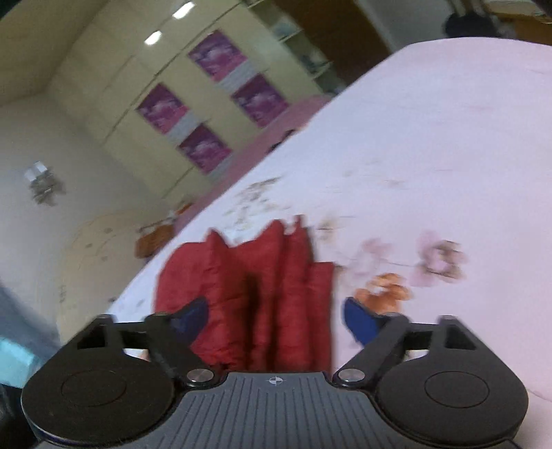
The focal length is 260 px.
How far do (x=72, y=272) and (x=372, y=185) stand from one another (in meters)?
1.820

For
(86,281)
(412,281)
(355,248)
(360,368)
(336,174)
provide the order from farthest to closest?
(86,281), (336,174), (355,248), (412,281), (360,368)

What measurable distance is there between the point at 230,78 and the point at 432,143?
7.794 feet

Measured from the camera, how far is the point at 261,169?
25.84 inches

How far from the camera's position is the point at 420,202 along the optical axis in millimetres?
244

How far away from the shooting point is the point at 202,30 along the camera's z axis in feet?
5.705

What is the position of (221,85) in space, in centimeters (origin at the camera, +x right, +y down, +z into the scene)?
(-54.0, -146.7, 211.5)

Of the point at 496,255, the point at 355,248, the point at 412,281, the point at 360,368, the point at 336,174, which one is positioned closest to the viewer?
the point at 360,368

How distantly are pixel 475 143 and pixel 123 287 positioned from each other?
6.635 feet

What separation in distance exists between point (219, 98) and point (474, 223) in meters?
2.526

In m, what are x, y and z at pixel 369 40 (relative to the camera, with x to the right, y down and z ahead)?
(1.095, -2.374, 2.266)

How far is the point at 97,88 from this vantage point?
181.6 centimetres

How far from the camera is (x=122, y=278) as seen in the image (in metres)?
1.676

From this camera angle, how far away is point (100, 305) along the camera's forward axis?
54.26 inches

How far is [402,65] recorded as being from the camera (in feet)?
1.604

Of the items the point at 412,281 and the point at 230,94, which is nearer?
the point at 412,281

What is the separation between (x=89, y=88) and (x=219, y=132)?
62.13 inches

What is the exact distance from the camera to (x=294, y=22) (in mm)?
2095

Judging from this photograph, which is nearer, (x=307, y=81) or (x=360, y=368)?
(x=360, y=368)

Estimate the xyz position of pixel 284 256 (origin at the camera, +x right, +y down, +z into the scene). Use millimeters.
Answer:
(6, 17, 248)

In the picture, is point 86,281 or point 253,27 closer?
point 86,281

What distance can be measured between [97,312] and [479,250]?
1.838 metres

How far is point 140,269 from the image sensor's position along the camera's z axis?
1870 millimetres
